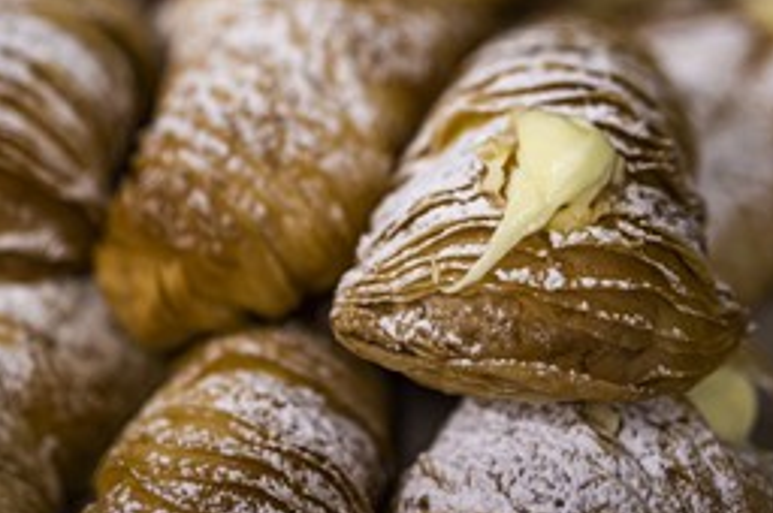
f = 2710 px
- Quick question, how long is the yellow cream filling near [542, 182]? (Unit: m)
= 0.042
- How broad is the sfogliatella pastry near [545, 233]? (Unit: m)
= 0.075
- What distance is there between the sfogliatella pastry near [545, 233] and the yellow cream filling near [542, 182]? (Unit: m)
= 0.010
- Would you say the yellow cream filling near [542, 182] is wider than 0.06 meters? Reply YES or NO.
= NO.
